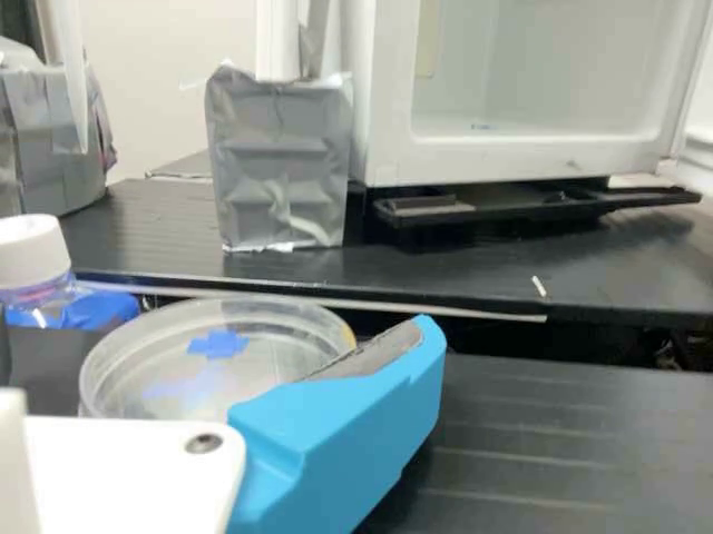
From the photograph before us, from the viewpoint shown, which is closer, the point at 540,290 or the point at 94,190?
the point at 540,290

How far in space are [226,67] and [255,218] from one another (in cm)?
9.9

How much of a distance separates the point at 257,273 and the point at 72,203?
0.22 metres

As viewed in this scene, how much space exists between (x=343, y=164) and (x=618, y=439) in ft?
0.77

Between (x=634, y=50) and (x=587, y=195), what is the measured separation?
0.504 ft

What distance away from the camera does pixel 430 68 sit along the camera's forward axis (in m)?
0.65

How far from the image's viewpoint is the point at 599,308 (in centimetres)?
27.3

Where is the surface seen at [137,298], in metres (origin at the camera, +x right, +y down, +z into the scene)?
(-0.140, 0.020, 0.307)

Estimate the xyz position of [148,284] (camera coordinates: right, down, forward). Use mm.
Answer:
(-132, 11, 303)

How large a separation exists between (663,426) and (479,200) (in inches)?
10.58

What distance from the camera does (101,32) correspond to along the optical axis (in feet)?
3.39

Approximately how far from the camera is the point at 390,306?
29.0 centimetres

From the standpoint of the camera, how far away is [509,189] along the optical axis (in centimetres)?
45.4

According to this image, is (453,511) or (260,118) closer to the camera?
(453,511)

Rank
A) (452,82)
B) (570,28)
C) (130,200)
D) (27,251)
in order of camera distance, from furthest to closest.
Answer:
1. (452,82)
2. (570,28)
3. (130,200)
4. (27,251)

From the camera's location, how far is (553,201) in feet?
1.36

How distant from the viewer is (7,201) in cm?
35.0

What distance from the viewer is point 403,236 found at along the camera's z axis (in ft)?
1.25

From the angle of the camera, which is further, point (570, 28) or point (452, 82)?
point (452, 82)

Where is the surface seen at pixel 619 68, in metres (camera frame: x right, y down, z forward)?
(0.262, -0.201, 0.497)

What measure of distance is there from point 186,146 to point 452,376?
1039mm

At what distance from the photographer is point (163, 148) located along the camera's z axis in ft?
3.60

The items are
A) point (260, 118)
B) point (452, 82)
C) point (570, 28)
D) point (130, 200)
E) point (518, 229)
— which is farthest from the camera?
point (452, 82)
